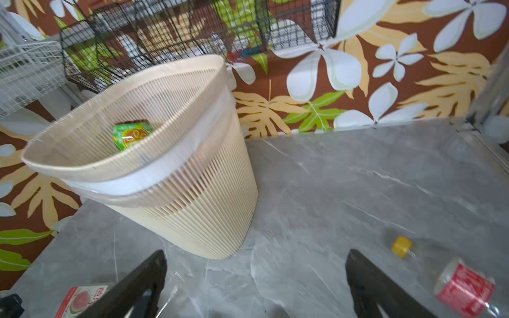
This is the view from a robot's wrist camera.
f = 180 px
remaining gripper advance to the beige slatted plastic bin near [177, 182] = 104 mm
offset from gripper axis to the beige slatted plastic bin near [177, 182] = left by 87 mm / down by 24 mm
